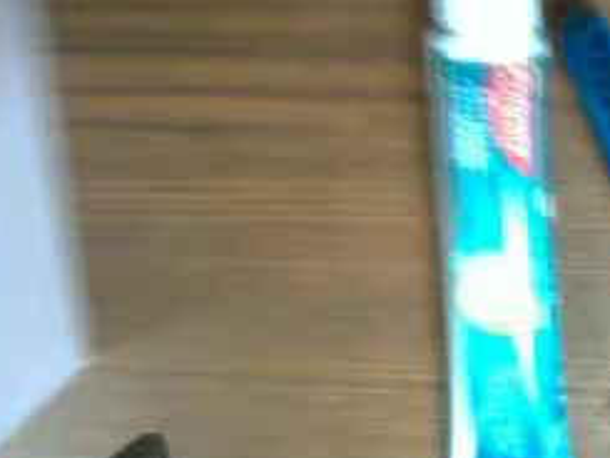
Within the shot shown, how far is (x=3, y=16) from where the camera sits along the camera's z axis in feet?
0.637

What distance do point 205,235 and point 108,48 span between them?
0.174ft

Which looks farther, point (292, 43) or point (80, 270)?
point (80, 270)

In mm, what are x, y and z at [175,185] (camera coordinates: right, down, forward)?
(-33, -12, 214)

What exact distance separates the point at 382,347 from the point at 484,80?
79 millimetres

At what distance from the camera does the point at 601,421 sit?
20.2 cm

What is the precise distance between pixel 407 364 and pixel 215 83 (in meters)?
0.087

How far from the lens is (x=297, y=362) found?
22.0 centimetres

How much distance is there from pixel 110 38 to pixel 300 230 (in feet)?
0.221

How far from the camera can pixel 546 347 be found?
18.5 cm

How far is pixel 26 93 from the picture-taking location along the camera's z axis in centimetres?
20.2

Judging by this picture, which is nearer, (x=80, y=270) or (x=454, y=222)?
(x=454, y=222)

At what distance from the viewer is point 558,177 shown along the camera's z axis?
18.6 centimetres

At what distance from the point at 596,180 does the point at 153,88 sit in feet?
0.366

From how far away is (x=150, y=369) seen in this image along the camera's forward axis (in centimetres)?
23.4

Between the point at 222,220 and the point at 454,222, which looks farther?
the point at 222,220

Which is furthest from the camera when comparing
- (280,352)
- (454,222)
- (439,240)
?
(280,352)

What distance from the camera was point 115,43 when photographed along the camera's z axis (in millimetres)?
206

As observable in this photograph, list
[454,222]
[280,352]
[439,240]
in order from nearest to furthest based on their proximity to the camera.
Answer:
[454,222] < [439,240] < [280,352]

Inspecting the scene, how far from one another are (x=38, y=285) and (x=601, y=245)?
0.138 metres

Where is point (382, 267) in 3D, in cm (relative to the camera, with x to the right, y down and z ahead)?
(2.0, 1.0, 20.5)

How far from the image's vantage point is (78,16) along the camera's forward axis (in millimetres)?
206

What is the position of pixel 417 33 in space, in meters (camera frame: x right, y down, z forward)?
(0.026, -0.046, 0.185)
